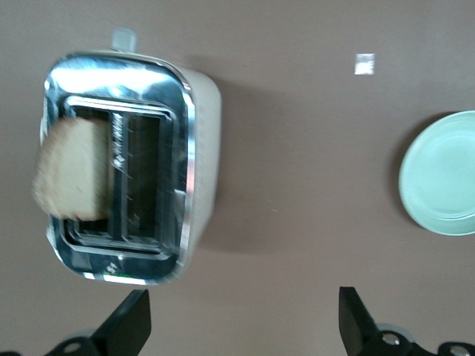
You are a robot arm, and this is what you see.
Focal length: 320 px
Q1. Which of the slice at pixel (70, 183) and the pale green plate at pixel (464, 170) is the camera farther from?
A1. the pale green plate

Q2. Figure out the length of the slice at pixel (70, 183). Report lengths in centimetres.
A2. about 9.6 cm

